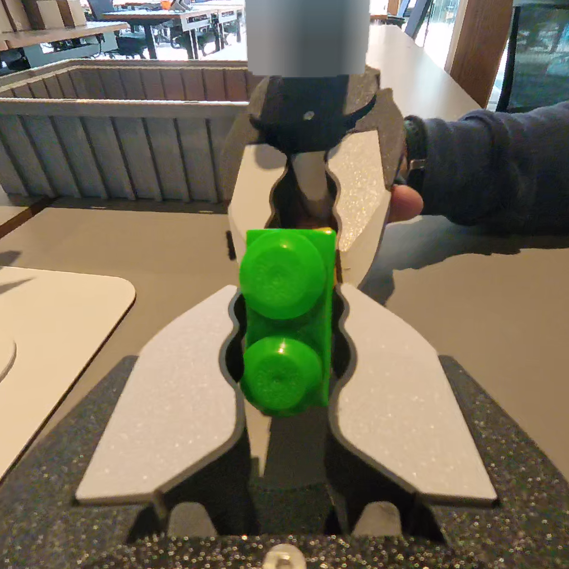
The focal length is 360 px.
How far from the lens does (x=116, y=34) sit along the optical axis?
3799 mm

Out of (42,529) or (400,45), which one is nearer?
(42,529)

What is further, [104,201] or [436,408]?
[104,201]

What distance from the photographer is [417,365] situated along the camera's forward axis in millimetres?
87

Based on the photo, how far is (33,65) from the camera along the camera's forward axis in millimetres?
2036

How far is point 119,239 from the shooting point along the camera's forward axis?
14.21 inches

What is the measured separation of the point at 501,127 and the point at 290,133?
0.626 feet

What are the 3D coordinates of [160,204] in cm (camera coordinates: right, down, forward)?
(-13.9, -8.7, 42.4)

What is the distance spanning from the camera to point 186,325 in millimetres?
102

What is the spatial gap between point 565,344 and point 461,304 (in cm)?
7.0

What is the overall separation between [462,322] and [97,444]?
25.4 centimetres

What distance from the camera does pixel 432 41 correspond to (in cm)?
420.6

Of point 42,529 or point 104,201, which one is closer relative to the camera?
point 42,529

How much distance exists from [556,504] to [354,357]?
0.047 m

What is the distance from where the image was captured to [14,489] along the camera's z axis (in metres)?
0.059

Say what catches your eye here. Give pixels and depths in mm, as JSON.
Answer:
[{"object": "dark sleeve", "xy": [559, 155], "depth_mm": 304}]

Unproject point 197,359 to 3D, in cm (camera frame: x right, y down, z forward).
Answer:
(-2.1, 1.9, 9.0)

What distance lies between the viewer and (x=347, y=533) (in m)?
0.150
